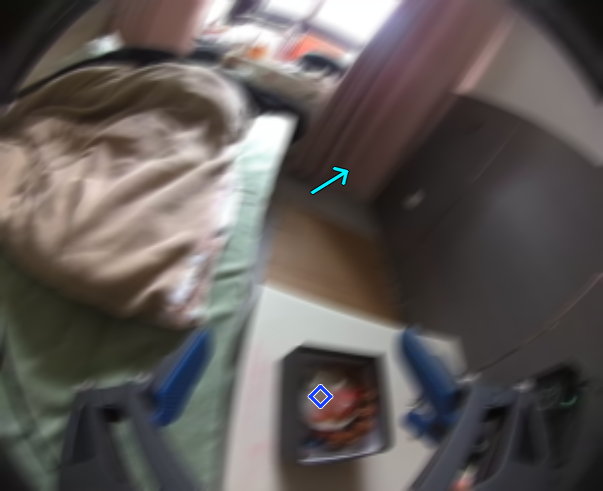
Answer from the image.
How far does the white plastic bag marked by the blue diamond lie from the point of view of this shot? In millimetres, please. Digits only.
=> 207
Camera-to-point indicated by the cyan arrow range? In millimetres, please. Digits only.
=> 1473
